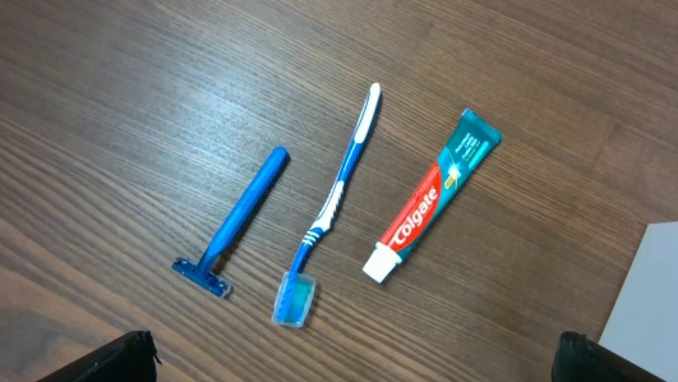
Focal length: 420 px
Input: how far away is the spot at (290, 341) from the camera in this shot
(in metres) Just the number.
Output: 0.290
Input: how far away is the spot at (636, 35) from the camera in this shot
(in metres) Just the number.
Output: 0.328
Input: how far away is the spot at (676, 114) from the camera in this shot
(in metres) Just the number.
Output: 0.318
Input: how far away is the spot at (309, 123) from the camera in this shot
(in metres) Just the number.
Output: 0.315
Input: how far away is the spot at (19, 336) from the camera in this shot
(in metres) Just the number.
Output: 0.290
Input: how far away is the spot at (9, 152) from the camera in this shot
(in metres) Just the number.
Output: 0.310
